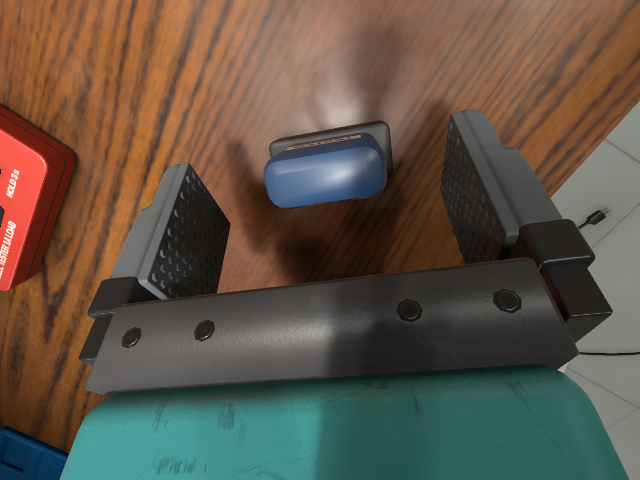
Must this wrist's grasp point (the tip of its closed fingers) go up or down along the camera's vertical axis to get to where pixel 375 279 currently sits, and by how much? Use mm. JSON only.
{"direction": "down", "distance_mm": 34}

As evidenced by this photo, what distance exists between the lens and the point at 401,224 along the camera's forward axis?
18.8 cm

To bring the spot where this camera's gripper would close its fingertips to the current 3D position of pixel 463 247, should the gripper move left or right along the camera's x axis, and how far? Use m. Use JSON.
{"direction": "right", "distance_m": 0.050}

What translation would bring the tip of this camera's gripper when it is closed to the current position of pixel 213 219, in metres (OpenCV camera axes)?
(-0.046, 0.017, 0.006)

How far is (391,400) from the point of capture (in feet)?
0.17

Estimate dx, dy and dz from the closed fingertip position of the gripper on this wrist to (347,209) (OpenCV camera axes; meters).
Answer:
(0.015, 0.007, 0.058)

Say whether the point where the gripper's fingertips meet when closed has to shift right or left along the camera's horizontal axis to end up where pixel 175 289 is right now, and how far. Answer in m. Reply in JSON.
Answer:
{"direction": "left", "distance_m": 0.047}

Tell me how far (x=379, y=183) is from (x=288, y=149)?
4.2 cm

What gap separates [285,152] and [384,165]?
0.129 ft

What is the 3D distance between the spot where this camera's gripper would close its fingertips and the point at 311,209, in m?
0.06

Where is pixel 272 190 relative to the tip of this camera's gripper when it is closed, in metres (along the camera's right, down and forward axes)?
(-0.019, 0.006, -0.005)

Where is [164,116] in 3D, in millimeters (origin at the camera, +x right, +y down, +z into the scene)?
(-86, -68, 177)

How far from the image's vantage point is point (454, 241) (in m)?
0.19

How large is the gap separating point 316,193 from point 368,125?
52mm

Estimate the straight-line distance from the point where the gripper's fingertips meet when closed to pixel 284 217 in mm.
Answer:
69

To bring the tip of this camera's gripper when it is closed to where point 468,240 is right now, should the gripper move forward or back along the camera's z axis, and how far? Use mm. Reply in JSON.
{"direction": "back", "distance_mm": 25}

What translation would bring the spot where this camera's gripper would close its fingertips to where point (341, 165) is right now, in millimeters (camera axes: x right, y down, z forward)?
(7, -2, -12)

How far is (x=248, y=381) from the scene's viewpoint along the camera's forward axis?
0.06 metres

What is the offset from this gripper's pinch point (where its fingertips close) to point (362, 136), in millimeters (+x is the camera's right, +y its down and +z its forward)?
(17, -18, 4)

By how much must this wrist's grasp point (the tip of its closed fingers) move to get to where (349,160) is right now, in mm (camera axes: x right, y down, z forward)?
(10, -4, -13)
